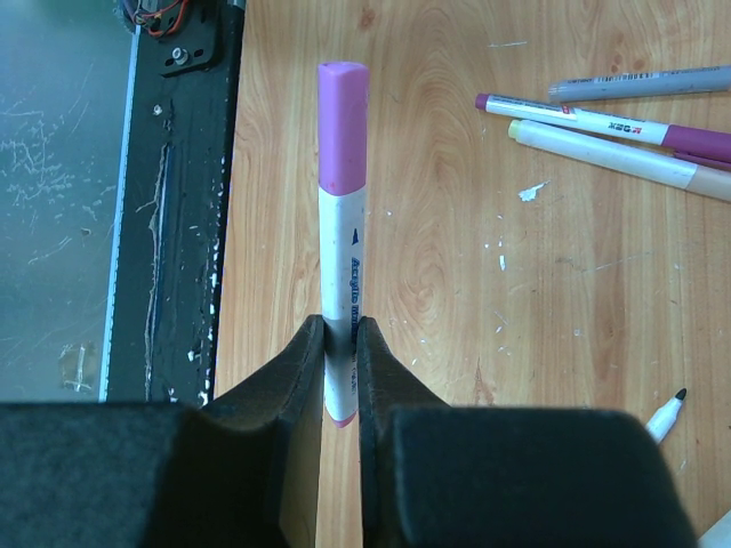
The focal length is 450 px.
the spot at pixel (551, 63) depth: 10.0in.
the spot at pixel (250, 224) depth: 13.4in.
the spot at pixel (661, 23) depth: 9.1in.
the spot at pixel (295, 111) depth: 13.1in.
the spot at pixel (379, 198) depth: 11.6in.
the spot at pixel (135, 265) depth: 15.4in.
